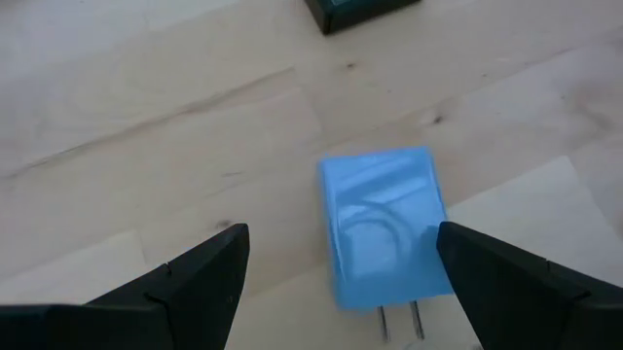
Q: What does the pale blue block measure across?
A) 0.8 inches
B) 1.7 inches
C) 7.4 inches
D) 3.6 inches
A: B) 1.7 inches
Q: What's the distance from my viewpoint to the pale blue block?
A) 4.5 inches
B) 2.3 inches
A: A) 4.5 inches
